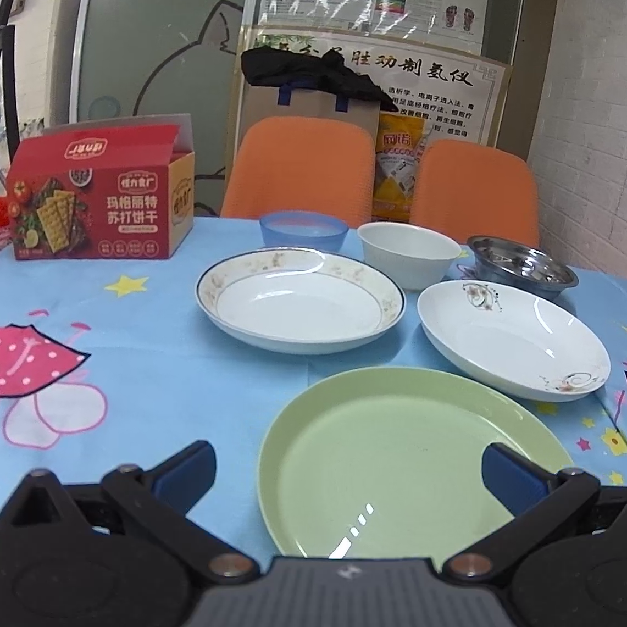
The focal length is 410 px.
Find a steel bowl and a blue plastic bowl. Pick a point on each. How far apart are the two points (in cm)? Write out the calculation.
Steel bowl: pixel (506, 254), depth ≈ 48.8 cm
Blue plastic bowl: pixel (314, 222), depth ≈ 47.5 cm
Offset in the image plane ≈ 24.4 cm
Depth offset = 48.8 - 47.5 = 1.3 cm
Distance = √(offset in the image plane² + depth offset²) = √(24.4² + 1.3²) = 24.4 cm
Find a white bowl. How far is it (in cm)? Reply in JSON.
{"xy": [417, 262], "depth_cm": 38.5}
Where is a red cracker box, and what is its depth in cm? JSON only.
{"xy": [94, 190], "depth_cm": 35.5}
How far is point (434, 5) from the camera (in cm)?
101.1
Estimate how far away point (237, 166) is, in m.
0.899
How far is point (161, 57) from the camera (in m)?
1.097
